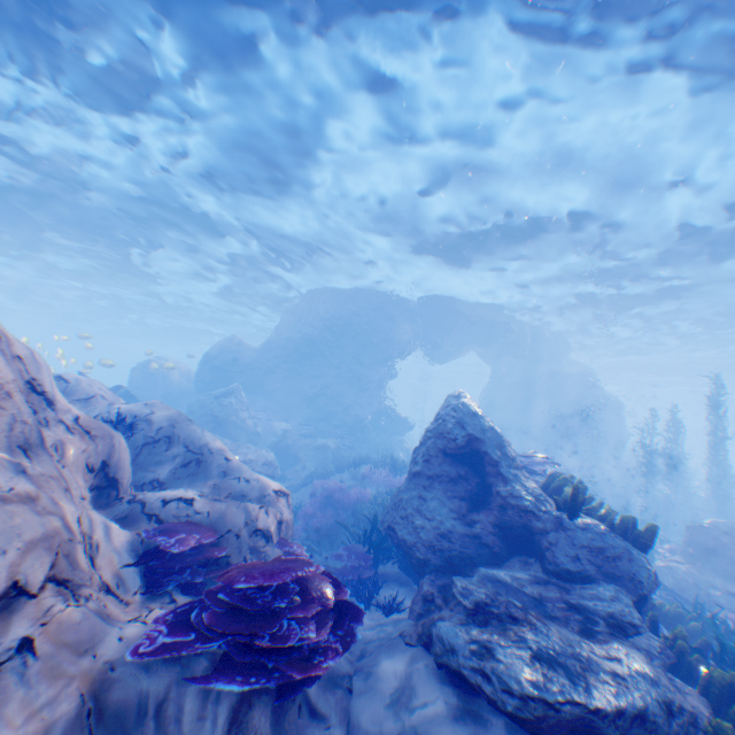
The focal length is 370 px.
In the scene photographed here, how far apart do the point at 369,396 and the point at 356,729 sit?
20.9 metres

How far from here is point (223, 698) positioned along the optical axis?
3.04 metres

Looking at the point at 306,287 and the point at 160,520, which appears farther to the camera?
the point at 306,287

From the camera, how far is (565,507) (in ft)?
20.3

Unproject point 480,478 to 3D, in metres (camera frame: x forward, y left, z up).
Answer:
(7.40, -2.28, -2.23)

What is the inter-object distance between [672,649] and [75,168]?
22583mm

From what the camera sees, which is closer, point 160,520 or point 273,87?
point 160,520

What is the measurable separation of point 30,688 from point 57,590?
811mm

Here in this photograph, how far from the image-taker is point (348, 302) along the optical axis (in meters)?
24.7

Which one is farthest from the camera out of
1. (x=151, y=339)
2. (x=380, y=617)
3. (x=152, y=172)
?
(x=151, y=339)

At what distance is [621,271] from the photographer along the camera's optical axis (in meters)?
18.6

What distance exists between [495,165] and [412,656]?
13.4 m

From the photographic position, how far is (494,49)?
28.3 feet

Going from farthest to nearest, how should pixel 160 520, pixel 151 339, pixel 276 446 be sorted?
pixel 151 339 → pixel 276 446 → pixel 160 520

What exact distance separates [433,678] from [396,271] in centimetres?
1973

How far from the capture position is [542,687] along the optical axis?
3465mm

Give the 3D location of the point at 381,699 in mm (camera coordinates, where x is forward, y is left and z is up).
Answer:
(4008, -157, -3626)

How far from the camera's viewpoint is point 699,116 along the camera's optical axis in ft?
31.9

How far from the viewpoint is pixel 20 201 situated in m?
18.2

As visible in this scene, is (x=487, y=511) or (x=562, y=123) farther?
(x=562, y=123)

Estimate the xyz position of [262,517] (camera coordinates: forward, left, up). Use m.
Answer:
(6.22, 1.78, -2.54)

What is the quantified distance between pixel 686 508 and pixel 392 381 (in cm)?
5660

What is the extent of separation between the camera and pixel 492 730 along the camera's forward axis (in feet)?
11.6
